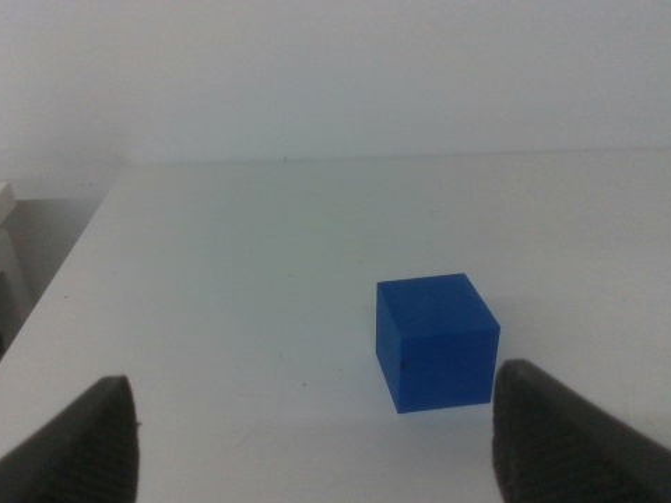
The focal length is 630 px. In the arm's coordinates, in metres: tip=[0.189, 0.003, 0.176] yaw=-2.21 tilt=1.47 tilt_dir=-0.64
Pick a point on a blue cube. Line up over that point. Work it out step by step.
Blue cube: at (436, 326)
Going straight down, the gripper lands: below the image
Offset right in the image: about 0.061 m
Offset up in the image: about 0.165 m
Image right, in the arm's axes = (cos(yaw), sin(yaw)) = (cos(-2.21), sin(-2.21)) = (-0.597, -0.803)
Image up, in the arm's axes = (-sin(yaw), cos(yaw)) = (0.803, -0.597)
Move = offset right * image right + offset up * image up = 0.061 * (-0.597, -0.803) + 0.165 * (0.803, -0.597) = (0.096, -0.147) m
Target = tip + move = (0.189, 0.003) + (0.096, -0.147) = (0.285, -0.144) m
Distance to move = sqrt(0.096^2 + (-0.147)^2) = 0.176 m
Already lined up (within 0.02 m)? 0.176 >= 0.02, so no
